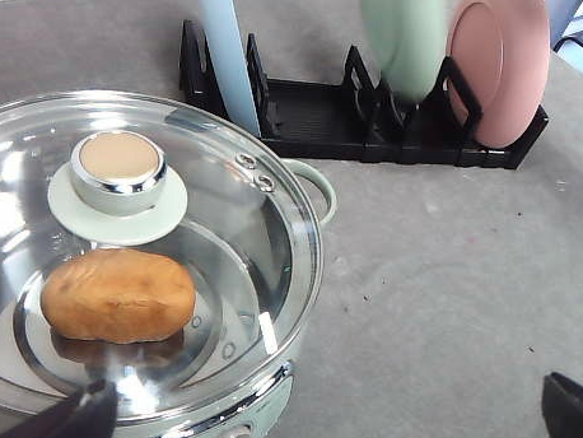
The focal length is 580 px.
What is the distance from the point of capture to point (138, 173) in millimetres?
307

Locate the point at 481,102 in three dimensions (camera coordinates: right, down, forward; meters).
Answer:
(0.214, -0.131, 0.646)

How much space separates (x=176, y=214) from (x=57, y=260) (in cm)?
15.8

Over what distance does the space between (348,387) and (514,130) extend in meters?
0.358

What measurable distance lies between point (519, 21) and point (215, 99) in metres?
0.309

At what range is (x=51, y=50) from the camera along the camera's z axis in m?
0.674

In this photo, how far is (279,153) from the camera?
0.634 m

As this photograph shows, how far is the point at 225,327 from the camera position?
0.441 metres

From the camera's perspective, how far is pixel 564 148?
77.8 centimetres

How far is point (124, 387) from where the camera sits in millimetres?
392

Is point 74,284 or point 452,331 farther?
point 452,331

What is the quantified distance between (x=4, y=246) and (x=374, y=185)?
0.374 m

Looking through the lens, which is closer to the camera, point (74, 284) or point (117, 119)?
point (74, 284)

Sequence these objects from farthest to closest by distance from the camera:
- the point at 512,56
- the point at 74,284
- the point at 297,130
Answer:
1. the point at 297,130
2. the point at 512,56
3. the point at 74,284

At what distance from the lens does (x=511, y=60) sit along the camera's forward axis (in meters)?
0.585

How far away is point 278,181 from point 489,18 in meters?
0.348

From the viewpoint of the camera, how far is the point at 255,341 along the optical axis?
0.336 meters

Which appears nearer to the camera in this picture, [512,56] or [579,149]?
[512,56]

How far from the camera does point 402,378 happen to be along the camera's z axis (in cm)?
48.1

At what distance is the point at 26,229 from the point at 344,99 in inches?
16.43

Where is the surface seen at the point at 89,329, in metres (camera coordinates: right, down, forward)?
(-0.127, 0.070, 0.376)

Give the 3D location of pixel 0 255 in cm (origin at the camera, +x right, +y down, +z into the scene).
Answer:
(-19.4, 2.5, 40.6)

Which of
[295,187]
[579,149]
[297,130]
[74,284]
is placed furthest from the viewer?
[579,149]
